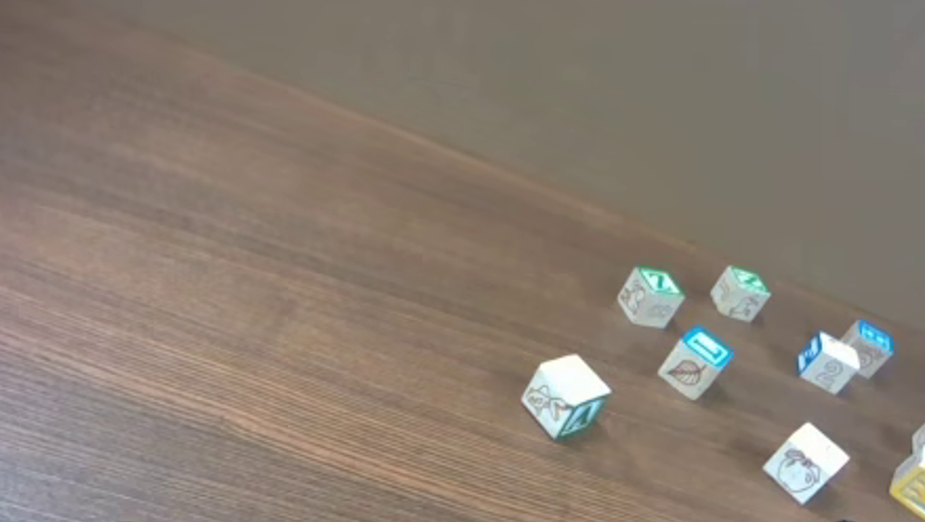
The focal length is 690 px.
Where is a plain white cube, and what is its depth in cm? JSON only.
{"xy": [810, 459], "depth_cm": 39.0}
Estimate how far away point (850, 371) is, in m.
0.50
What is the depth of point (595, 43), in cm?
55.3
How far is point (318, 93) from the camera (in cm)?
59.4
